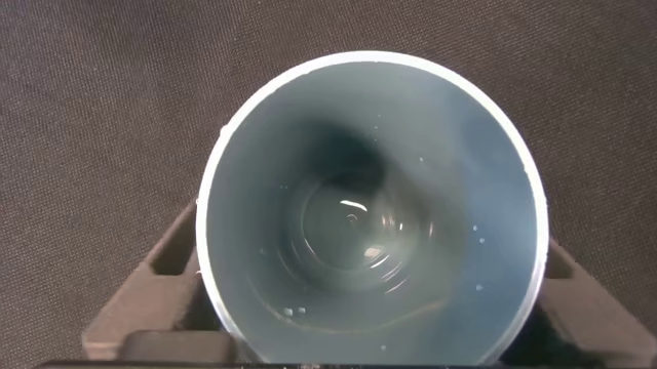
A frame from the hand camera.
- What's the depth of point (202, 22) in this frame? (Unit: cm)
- 18.0 centimeters
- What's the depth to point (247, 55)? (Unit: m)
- 0.178 meters
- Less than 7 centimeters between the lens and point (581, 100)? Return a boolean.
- false
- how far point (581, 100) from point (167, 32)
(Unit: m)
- 0.224 meters
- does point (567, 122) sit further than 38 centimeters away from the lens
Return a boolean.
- false
